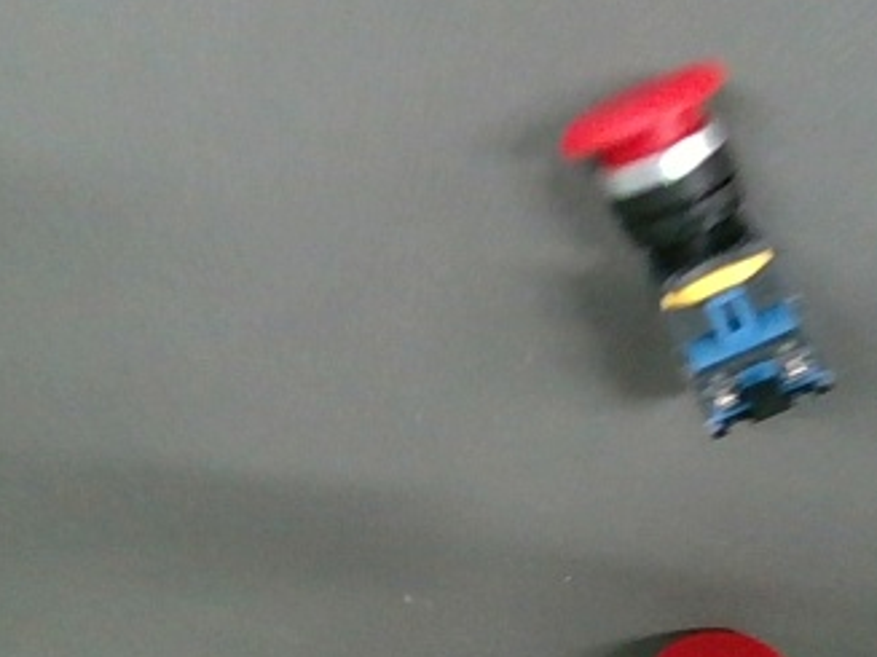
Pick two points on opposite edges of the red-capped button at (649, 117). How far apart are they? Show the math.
Real span: about 3.5 cm
Edges: (563, 152), (718, 90)
Span in the image = sqrt((718 - 563)^2 + (152 - 90)^2) = 167 px
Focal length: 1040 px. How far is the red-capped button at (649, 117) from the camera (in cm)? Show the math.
Depth = focal length * real span / span in the image = 1040 * 3.5 / 167 = 21.8 cm
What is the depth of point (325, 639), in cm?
29.6
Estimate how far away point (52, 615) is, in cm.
29.5
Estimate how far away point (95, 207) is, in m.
0.26
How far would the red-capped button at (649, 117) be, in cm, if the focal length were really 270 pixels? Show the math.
Depth = focal length * real span / span in the image = 270 * 3.5 / 167 = 5.7 cm
